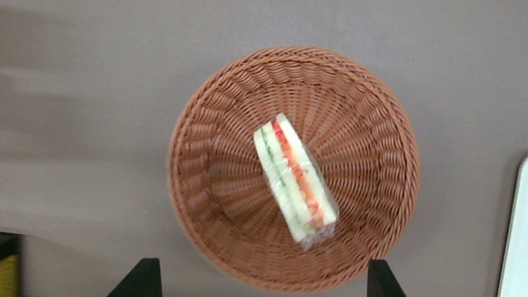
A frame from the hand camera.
Q1. What's the camera depth reading for the basket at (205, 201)? Answer in m. Reply in plain English.
A1. The estimated depth of the basket from the camera is 0.449 metres.

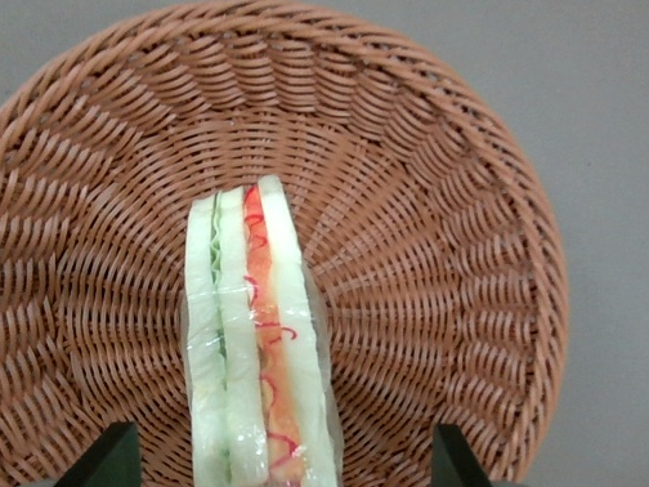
Q2. What's the camera depth reading for the sandwich at (253, 381)? Answer in m. Reply in plain English.
A2. The estimated depth of the sandwich at (253, 381) from the camera is 0.174 metres.

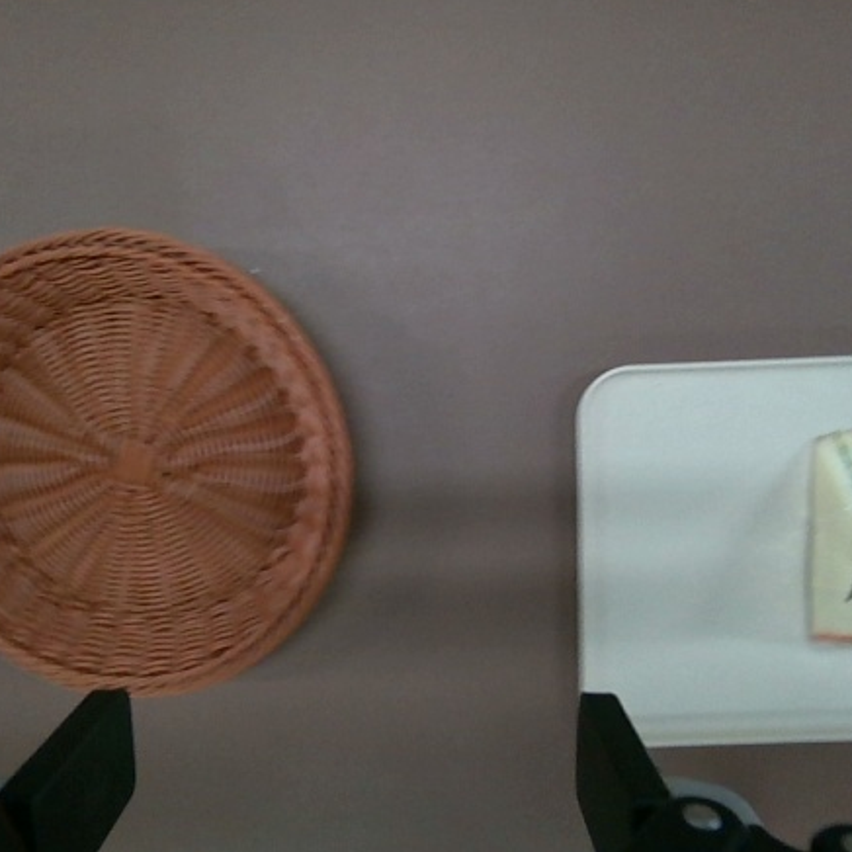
Q3. What's the camera depth reading for the basket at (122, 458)? Answer in m. Reply in plain English.
A3. The estimated depth of the basket from the camera is 0.508 metres.

